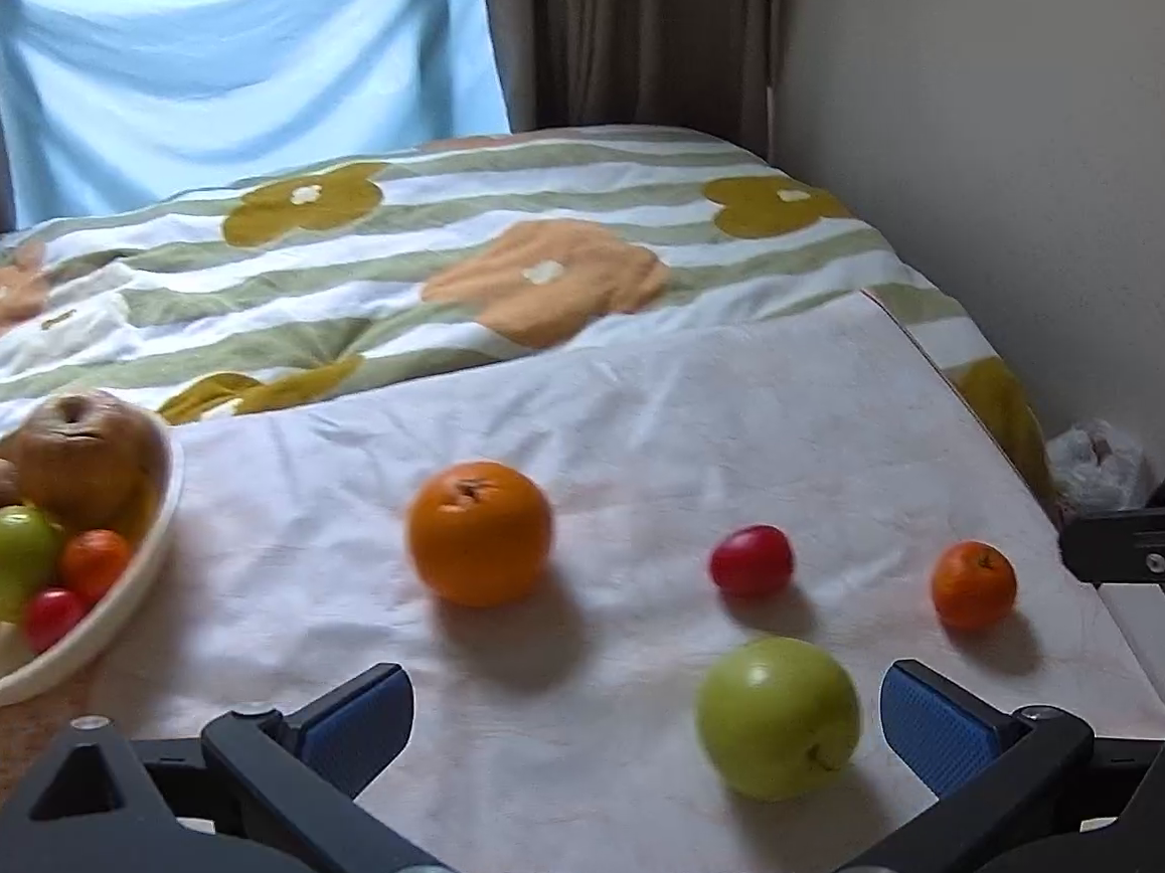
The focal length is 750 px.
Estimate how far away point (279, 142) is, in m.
1.317
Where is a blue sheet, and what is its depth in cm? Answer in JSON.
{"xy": [312, 20], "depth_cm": 118.0}
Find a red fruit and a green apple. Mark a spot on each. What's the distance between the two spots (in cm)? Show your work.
Red fruit: at (754, 561), depth: about 29.9 cm
Green apple: at (776, 706), depth: about 22.4 cm
Offset in the image plane: about 3.9 cm
Depth offset = 29.9 - 22.4 = 7.5 cm
Distance = sqrt(offset in the image plane^2 + depth offset^2) = sqrt(3.9^2 + 7.5^2) = 8.5 cm
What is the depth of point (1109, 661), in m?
0.275
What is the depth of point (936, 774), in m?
0.113
